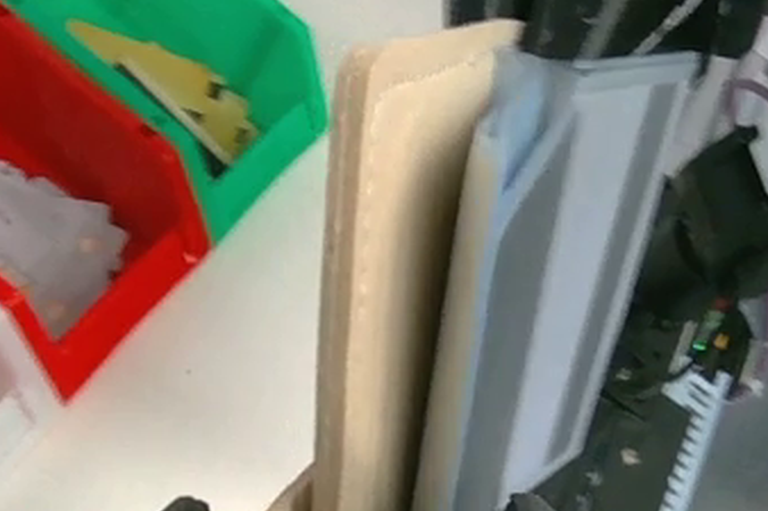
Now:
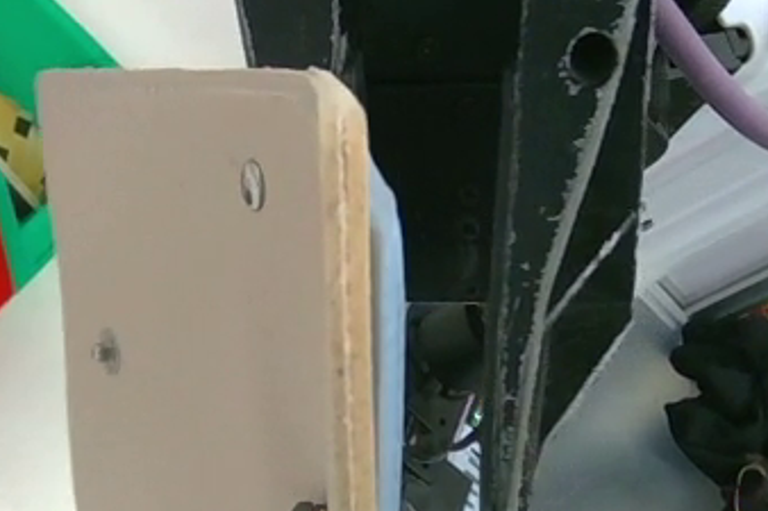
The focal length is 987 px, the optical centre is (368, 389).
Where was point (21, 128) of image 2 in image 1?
[213, 91]
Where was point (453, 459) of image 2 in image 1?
[669, 392]
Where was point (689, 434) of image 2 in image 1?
out of view
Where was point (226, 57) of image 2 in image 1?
out of view
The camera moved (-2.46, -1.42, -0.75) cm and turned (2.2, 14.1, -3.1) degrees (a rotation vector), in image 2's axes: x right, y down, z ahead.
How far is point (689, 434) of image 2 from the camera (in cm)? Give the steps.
Match in image 1: out of view, so can't triangulate
Depth by eye ≈ 87.8 cm
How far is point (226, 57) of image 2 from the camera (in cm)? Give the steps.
Match in image 1: out of view, so can't triangulate
Depth by eye ≈ 70.6 cm
